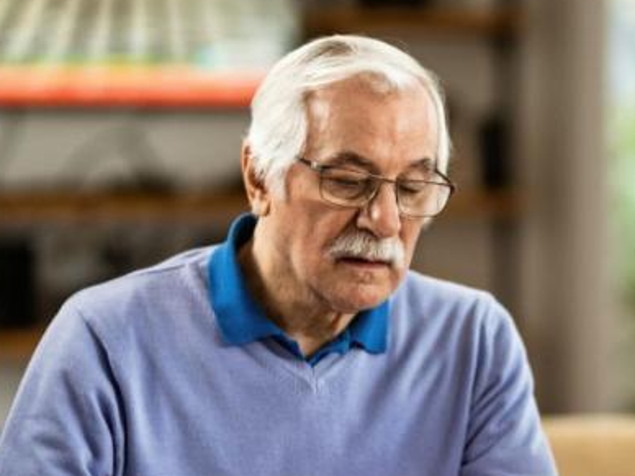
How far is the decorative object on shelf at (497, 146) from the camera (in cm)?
548.8
